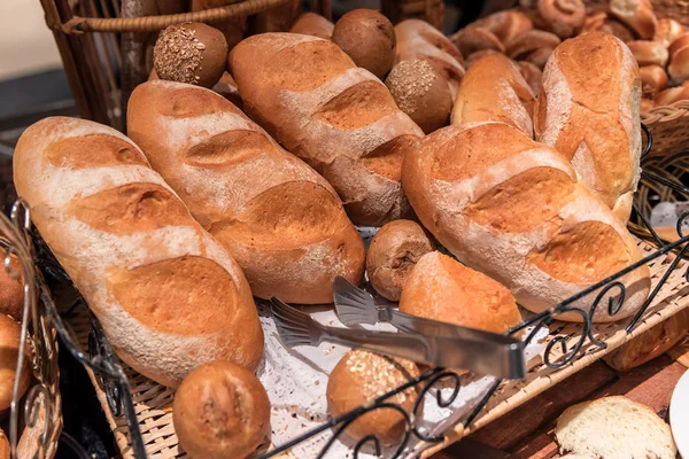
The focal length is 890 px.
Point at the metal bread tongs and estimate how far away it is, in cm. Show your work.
Location: (448, 334)
Edge pixels: (333, 295), (524, 366)
Size in pixels = √((524 − 333)² + (366 − 295)²) = 204 px
Actual size ≈ 16.1 cm
Distance from the camera = focal length × actual size / size in pixels = 890 × 16.1 / 204 = 70.2 cm
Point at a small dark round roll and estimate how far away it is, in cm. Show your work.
Location: (369, 387)
Edge pixels: (348, 352), (399, 441)
Size in pixels = √((399 − 348)² + (441 − 352)²) = 103 px
Actual size ≈ 8.4 cm
Distance from the camera = focal length × actual size / size in pixels = 890 × 8.4 / 103 = 72.6 cm
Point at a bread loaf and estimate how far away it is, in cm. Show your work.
Location: (136, 250)
Edge pixels: (35, 124), (248, 367)
Size in pixels = √((248 − 35)² + (367 − 124)²) = 323 px
Actual size ≈ 29.2 cm
Distance from the camera = focal length × actual size / size in pixels = 890 × 29.2 / 323 = 80.5 cm
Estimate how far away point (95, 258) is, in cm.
78.7
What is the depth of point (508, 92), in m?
0.99
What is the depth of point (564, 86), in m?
0.95
